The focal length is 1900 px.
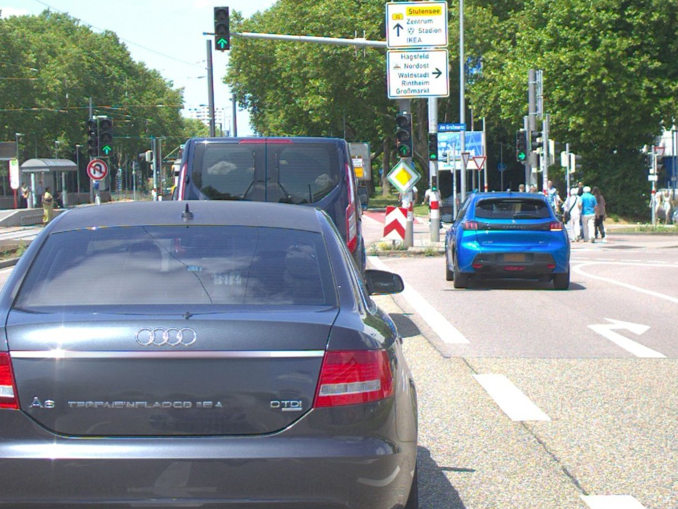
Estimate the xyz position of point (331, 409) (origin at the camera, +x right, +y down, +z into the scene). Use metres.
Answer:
(-0.03, 0.53, 6.60)

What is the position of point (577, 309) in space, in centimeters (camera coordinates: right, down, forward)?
(295, 68, 2359)

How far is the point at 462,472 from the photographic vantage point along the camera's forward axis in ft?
33.4

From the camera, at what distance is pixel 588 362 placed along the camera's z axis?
650 inches

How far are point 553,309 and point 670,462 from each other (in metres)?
12.9

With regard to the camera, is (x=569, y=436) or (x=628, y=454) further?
(x=569, y=436)

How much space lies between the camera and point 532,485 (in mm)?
9571

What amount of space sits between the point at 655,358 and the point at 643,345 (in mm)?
1220

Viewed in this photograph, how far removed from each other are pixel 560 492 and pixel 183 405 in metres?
3.24

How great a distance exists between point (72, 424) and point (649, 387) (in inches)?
336

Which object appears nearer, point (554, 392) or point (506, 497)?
point (506, 497)

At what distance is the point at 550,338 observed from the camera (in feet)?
62.2

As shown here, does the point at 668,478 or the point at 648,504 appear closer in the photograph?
the point at 648,504

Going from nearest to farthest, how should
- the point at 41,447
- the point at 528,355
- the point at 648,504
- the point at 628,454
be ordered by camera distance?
1. the point at 41,447
2. the point at 648,504
3. the point at 628,454
4. the point at 528,355

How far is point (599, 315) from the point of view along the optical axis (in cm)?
2242

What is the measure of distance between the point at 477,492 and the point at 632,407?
395cm

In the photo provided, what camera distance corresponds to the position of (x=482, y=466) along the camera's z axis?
33.7 feet

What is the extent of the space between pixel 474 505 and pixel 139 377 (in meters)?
2.87

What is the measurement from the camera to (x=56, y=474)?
6521 millimetres

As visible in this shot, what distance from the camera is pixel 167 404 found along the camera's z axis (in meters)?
6.57

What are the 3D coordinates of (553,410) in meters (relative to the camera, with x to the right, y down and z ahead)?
(1.45, 1.05, 12.88)

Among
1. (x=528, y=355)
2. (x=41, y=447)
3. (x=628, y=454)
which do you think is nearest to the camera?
(x=41, y=447)

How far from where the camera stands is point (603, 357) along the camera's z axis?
16954 millimetres
